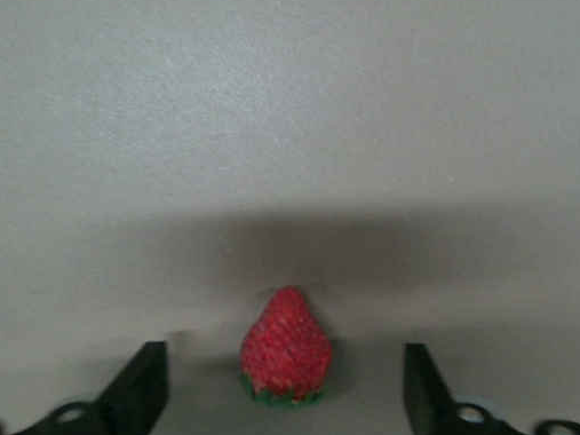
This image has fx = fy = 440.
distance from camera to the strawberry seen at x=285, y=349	146 millimetres
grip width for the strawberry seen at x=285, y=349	30 millimetres
